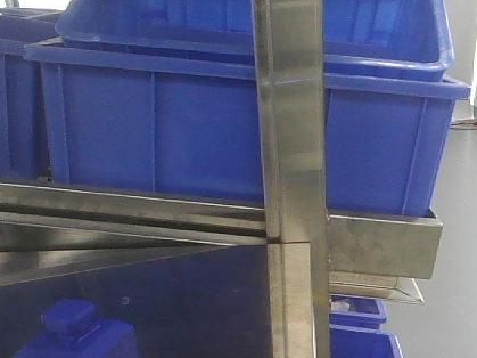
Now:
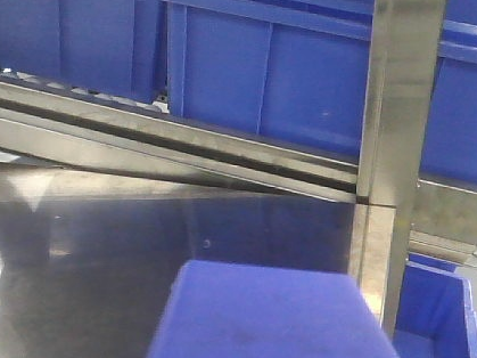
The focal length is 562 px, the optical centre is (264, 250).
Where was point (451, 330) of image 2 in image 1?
out of view
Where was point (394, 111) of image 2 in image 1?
[291, 140]
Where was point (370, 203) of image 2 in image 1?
[283, 241]
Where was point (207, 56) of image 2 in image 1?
[90, 115]
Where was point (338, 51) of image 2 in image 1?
[226, 95]
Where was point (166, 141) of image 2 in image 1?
[53, 211]
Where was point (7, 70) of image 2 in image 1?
out of view
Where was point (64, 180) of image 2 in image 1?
out of view
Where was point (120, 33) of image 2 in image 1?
out of view
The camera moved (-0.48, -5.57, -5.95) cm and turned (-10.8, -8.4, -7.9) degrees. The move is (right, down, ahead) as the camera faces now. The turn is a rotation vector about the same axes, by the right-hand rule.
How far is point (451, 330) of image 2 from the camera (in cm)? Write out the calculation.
Same point in image 1: out of view, so can't triangulate
Depth by eye ≈ 112.7 cm
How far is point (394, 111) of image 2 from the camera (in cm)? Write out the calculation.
Same point in image 1: (291, 140)
Lens distortion: small
Corrected for the turn = (291, 140) rotated by (10.8, 8.4, 7.9) degrees = (403, 32)
Parallax in y = 32 - 111 = -79 px
Pixels from centre = 32 - 250 = -218 px
Depth = (focal length × move down - pixels from centre × move ahead) / parallax = (562 × (-5.57) - (-218) × (-5.95)) / (-79) = (-3130.34 - 1297.1) / (-79) = -4427.44 / (-79) = 56.0 cm
